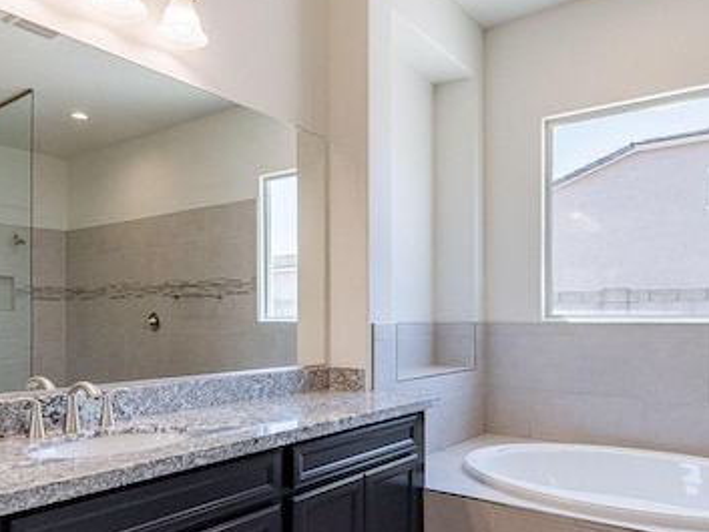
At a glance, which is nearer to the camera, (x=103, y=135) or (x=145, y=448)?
(x=145, y=448)

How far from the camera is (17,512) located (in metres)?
1.09

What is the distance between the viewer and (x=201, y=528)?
1.42 meters

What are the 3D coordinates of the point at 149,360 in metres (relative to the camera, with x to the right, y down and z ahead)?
(-0.69, 0.33, 2.01)

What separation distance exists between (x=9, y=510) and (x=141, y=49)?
1.47 meters

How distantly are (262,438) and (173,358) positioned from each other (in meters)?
0.67

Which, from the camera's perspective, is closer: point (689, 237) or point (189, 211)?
point (189, 211)

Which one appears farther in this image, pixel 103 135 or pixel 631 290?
pixel 631 290

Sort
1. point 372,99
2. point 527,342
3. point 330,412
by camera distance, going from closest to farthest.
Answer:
1. point 330,412
2. point 372,99
3. point 527,342

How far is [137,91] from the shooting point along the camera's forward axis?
2.03 metres

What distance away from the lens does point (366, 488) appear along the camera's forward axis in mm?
1914

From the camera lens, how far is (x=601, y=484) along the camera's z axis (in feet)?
8.62

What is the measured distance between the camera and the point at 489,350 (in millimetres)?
3264

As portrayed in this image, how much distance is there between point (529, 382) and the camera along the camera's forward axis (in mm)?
3093

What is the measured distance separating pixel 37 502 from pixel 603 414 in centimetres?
257

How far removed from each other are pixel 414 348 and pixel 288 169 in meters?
1.26

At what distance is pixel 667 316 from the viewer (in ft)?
8.99

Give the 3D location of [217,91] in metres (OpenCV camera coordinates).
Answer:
(-0.49, -0.64, 2.22)

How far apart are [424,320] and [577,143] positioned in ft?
4.25

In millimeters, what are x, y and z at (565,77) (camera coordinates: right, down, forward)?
(1145, -1009, 3100)

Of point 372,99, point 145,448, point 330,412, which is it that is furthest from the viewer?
point 372,99

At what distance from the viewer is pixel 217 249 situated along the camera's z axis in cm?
228

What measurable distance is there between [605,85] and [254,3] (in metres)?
1.79
